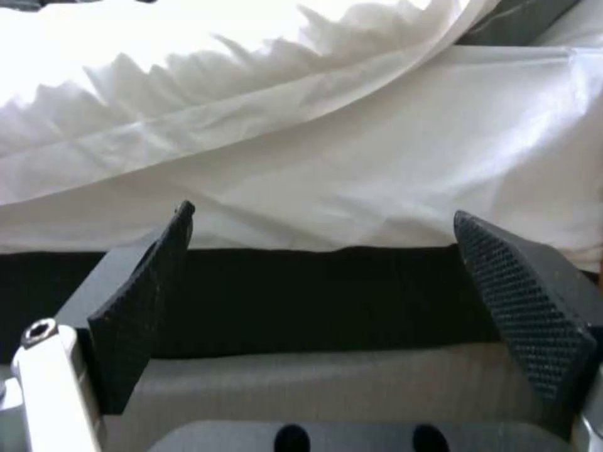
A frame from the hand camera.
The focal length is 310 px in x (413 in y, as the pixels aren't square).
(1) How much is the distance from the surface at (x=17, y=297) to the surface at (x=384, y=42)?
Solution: 20.6 inches
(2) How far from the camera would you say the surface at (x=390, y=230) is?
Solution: 15.5 inches
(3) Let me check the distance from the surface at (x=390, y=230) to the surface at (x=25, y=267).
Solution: 18.5 inches
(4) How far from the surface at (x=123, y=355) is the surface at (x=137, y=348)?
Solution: 0.2 inches
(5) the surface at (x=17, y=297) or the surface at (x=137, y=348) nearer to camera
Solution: the surface at (x=137, y=348)
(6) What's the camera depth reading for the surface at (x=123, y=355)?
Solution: 3.1 inches
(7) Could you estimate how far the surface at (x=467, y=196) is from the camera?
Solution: 15.4 inches
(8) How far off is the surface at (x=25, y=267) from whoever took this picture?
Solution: 15.3 inches
